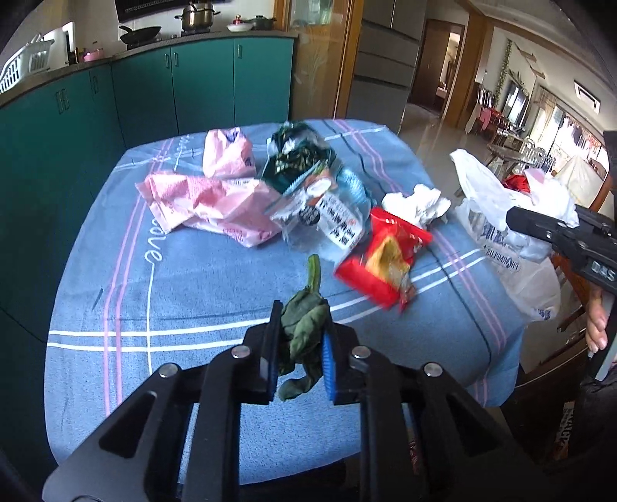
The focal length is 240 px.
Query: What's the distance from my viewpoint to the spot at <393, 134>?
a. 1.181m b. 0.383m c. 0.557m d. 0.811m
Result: b
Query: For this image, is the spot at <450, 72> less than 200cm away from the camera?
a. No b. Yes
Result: a
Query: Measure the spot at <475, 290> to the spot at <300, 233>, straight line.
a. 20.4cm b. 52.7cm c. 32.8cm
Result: a
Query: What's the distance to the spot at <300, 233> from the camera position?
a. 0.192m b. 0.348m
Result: a
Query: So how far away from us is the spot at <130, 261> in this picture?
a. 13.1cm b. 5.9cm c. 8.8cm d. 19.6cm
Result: d
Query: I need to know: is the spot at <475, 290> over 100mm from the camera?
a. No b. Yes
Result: b
